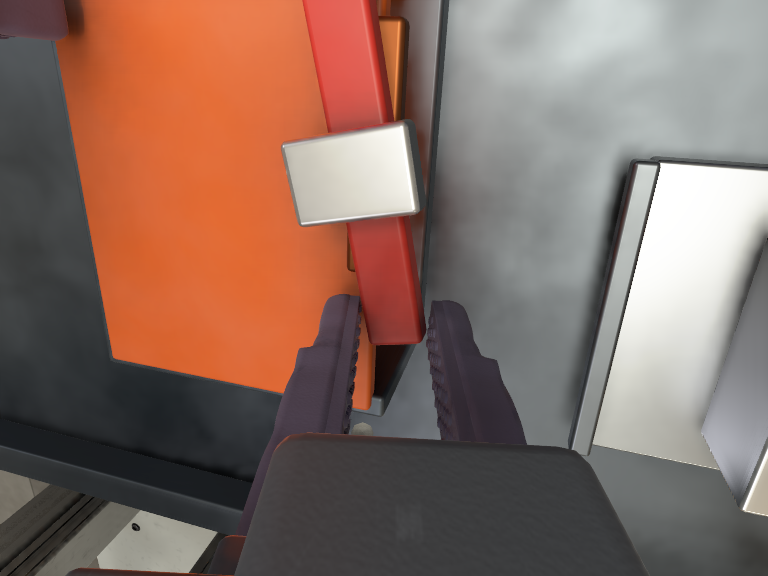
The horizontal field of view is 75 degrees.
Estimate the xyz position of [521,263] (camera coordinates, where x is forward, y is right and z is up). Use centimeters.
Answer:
(24.1, 6.7, 1.2)

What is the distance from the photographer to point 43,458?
351 mm

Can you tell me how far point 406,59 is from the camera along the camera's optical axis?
0.142m

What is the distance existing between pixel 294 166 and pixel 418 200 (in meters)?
0.035

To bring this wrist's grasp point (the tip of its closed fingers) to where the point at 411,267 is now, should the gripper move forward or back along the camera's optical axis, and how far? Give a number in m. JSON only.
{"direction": "back", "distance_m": 0.019}

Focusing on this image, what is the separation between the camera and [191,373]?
0.212 meters

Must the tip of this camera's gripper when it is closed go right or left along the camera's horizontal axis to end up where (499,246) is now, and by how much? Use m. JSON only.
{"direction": "right", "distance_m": 0.052}

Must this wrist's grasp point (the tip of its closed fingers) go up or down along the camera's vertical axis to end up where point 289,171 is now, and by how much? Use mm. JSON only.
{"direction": "up", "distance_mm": 42}

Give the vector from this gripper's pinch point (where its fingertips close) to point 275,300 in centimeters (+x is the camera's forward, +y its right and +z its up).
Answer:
(1.9, -4.4, 0.6)

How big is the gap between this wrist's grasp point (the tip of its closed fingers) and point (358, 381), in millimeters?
35

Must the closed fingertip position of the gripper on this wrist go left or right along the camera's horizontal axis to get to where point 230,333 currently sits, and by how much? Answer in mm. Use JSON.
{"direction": "left", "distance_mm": 65}

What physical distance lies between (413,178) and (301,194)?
0.032 m

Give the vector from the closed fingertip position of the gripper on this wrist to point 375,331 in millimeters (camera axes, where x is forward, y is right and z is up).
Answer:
(-10, -6, -3)

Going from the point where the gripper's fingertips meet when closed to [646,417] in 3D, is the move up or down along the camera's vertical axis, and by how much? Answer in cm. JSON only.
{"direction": "down", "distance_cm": 5.0}

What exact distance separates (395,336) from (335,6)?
93 millimetres

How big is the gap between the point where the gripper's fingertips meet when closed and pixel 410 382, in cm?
12.2

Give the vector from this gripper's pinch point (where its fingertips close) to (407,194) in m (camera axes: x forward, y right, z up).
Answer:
(-0.040, 0.003, 0.035)

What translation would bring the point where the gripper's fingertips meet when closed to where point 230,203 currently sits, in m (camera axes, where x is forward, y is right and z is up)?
(0.009, -0.058, 0.041)

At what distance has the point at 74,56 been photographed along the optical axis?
17.4 cm

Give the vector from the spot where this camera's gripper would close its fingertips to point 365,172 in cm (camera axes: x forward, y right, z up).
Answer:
(-3.9, -0.8, 4.1)
